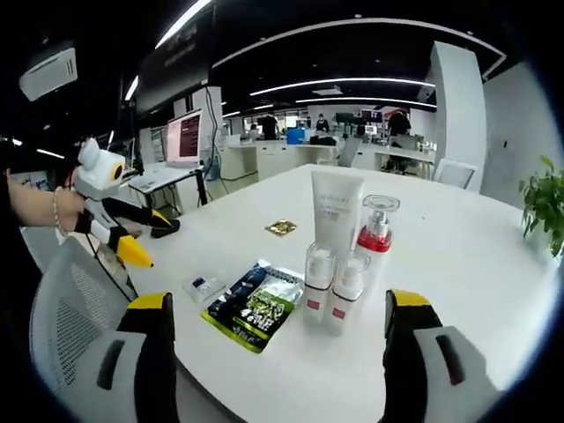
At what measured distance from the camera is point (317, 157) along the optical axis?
9.383ft

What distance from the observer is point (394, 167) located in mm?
2991

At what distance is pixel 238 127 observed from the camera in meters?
5.128

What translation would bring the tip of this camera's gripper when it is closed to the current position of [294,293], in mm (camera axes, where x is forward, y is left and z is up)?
(146, -13, -72)

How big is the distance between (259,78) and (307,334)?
17.553 feet

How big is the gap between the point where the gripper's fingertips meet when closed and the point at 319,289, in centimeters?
6.9

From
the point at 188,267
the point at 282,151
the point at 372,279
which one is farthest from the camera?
the point at 282,151

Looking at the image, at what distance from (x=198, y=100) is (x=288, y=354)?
487.9 centimetres

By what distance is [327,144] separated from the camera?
254.5 cm

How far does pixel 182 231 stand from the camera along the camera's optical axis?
0.495 m

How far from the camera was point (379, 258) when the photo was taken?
17.2cm

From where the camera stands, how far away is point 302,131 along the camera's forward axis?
2.787 meters

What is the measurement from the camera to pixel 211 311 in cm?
24.6

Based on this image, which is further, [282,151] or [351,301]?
[282,151]

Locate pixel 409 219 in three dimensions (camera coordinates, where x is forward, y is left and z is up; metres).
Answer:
(0.450, -0.381, -0.022)

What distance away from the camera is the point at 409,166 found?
271.1 centimetres

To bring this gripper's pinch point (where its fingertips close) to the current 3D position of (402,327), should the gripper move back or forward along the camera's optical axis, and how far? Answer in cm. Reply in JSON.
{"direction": "back", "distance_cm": 7.1}

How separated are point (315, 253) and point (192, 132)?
721 mm

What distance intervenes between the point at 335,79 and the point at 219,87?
2997 mm

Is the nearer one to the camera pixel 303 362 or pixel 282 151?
pixel 303 362

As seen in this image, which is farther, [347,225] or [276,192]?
[276,192]

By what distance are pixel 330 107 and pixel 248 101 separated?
253.6cm

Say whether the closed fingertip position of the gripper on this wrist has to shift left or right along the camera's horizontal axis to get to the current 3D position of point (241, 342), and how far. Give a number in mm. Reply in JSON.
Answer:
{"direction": "left", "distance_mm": 61}

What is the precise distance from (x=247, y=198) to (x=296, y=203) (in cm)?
19.7

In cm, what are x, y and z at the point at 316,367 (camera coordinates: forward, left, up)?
(15.9, -4.4, -18.3)

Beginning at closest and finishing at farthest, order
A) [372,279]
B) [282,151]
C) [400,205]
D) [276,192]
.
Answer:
1. [372,279]
2. [400,205]
3. [276,192]
4. [282,151]

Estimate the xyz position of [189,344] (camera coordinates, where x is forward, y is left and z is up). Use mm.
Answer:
(189, 124, -184)
